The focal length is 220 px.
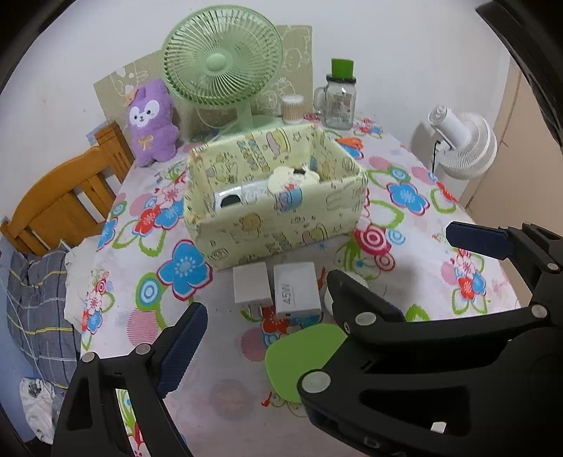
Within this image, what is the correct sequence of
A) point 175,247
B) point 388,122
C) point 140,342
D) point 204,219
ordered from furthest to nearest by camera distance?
point 388,122 > point 175,247 > point 140,342 > point 204,219

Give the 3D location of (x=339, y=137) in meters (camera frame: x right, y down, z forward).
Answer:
(0.128, -0.252, 0.448)

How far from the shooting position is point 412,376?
0.04 meters

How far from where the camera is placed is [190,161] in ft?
0.83

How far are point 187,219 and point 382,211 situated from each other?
27.4 cm

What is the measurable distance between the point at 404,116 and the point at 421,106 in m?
0.09

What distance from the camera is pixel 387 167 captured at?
0.38 meters

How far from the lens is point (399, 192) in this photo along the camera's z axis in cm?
33.4

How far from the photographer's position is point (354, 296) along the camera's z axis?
0.08 m

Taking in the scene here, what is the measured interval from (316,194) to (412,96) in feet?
2.38

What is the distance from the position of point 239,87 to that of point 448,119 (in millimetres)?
636

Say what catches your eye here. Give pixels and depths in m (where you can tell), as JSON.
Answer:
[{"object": "white fan", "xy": [465, 141]}, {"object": "wooden chair", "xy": [67, 197]}, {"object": "green fan", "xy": [223, 58]}, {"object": "small white charger", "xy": [252, 287], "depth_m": 0.227}, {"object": "pale yellow patterned box", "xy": [282, 229], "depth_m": 0.229}]

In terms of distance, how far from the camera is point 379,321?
63mm

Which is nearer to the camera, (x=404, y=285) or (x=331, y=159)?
(x=404, y=285)

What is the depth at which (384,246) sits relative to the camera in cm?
27.3

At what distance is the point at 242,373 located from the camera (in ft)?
0.64

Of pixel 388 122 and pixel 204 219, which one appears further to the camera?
pixel 388 122

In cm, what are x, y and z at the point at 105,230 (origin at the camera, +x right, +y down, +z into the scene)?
(-36.7, -3.2, 33.1)
